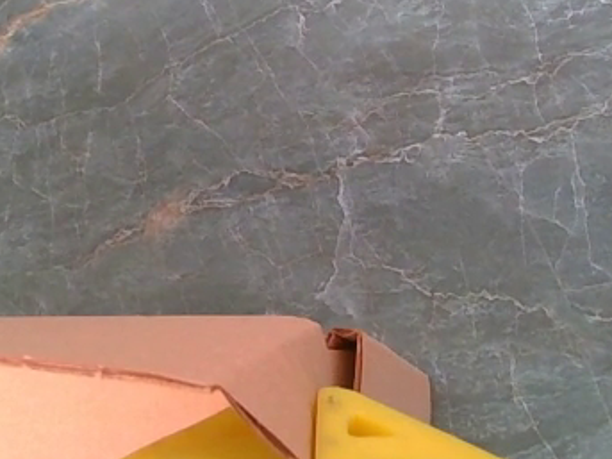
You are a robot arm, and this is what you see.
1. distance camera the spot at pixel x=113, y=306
233 mm
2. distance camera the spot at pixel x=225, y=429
82 mm
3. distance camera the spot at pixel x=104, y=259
238 mm
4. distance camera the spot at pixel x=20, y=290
245 mm
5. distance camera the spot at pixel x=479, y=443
191 mm
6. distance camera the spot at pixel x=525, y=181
204 mm
